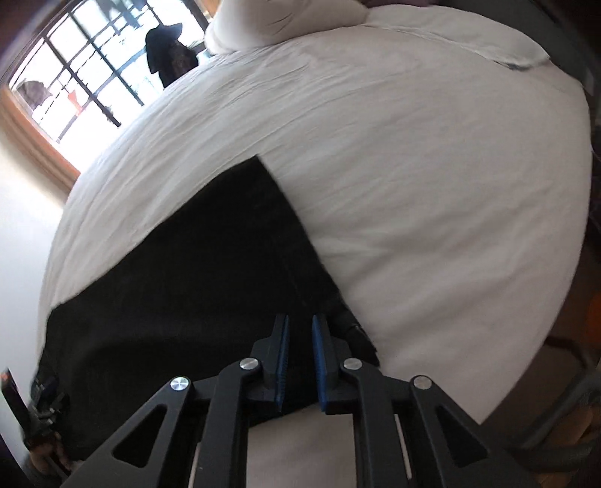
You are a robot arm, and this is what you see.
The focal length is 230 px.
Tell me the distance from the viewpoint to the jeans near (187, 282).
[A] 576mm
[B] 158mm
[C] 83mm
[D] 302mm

B

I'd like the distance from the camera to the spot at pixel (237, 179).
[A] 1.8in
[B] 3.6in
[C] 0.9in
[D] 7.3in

D

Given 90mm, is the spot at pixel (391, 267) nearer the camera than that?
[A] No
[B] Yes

A

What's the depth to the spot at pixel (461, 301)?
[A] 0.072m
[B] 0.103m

B

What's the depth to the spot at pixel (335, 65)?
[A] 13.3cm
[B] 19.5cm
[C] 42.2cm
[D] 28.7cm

D

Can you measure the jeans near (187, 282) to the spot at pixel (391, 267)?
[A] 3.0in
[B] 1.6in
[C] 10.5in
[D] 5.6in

D

